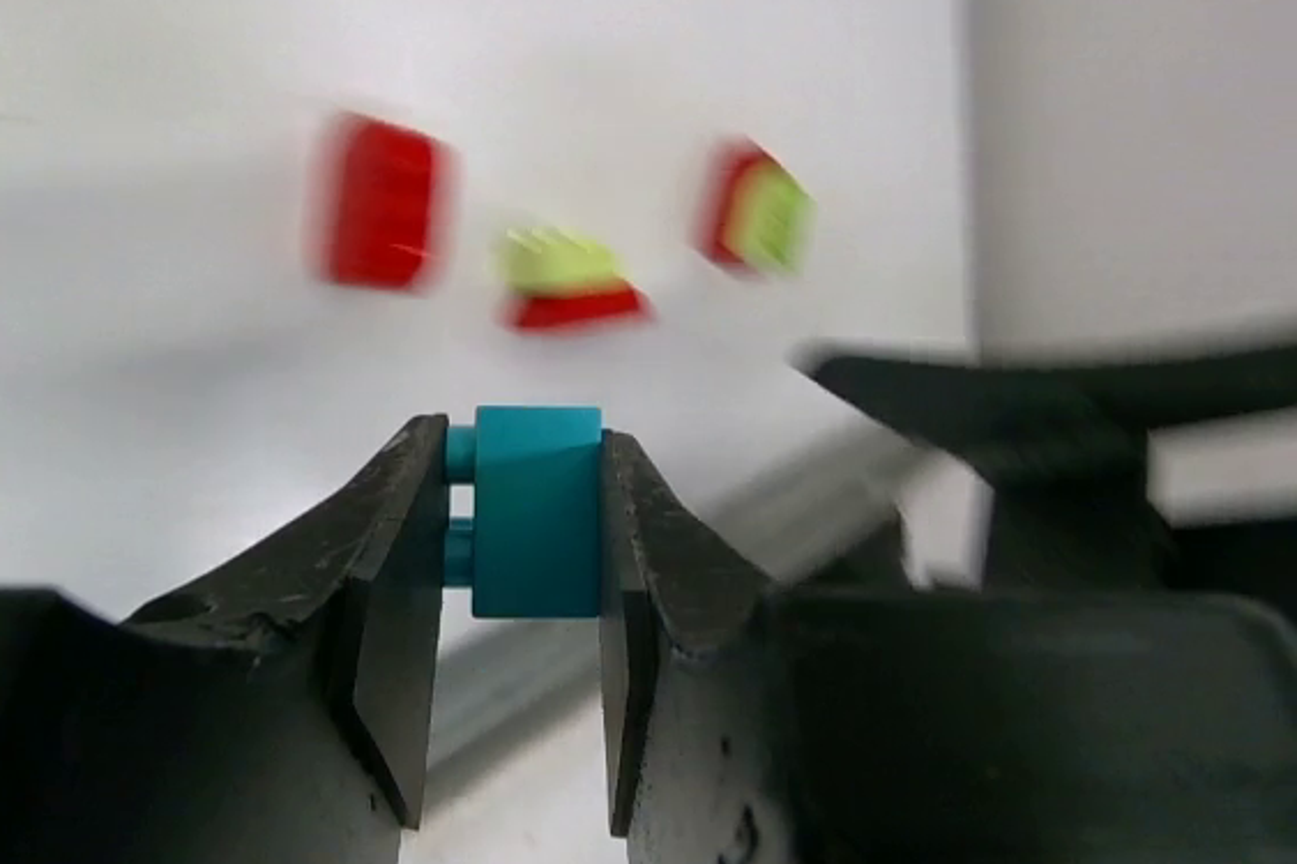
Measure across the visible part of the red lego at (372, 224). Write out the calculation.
Actual span ≈ 5.8 cm
Edge pixels: (363, 284), (389, 125)
Apparent span = √((389 - 363)² + (284 - 125)²) = 161 px
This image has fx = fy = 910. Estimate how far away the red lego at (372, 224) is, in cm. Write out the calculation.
Distance = focal length · actual span / apparent span = 910 · 5.8 / 161 = 32.8 cm
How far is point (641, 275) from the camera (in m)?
0.469
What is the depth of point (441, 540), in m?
0.135
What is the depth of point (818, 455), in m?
0.600
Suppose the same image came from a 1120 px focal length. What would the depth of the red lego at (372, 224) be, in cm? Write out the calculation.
Distance = focal length · actual span / apparent span = 1120 · 5.8 / 161 = 40.3 cm
